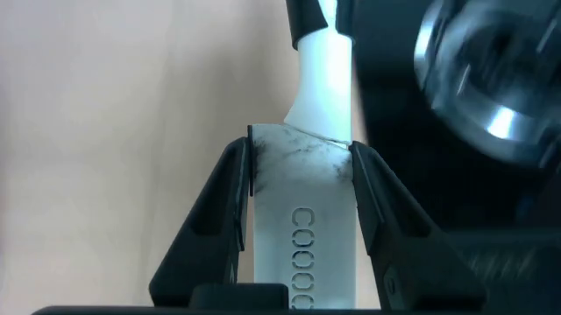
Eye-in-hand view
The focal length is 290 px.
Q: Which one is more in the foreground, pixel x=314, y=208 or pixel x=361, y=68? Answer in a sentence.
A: Comparing pixel x=314, y=208 with pixel x=361, y=68, the nearer to the camera is pixel x=314, y=208.
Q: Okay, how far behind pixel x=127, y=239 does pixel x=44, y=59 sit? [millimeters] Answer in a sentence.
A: Along the optical axis, pixel x=44, y=59 is offset behind pixel x=127, y=239 by 78 millimeters.
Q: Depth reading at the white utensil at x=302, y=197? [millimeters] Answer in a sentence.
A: The white utensil at x=302, y=197 lies at roughly 119 millimeters from the camera.
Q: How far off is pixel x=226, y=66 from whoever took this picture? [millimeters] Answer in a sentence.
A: In this image, the depth of pixel x=226, y=66 is roughly 330 millimeters.
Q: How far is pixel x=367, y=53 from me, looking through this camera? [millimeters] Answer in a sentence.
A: Pixel x=367, y=53 appears at a camera distance of 327 millimeters.
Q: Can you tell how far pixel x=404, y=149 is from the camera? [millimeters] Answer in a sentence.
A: From the lens, pixel x=404, y=149 is about 290 millimeters away.
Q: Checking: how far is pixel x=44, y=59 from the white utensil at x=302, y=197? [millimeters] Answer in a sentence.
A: A string stretched from pixel x=44, y=59 to the white utensil at x=302, y=197 would measure 369 millimeters.
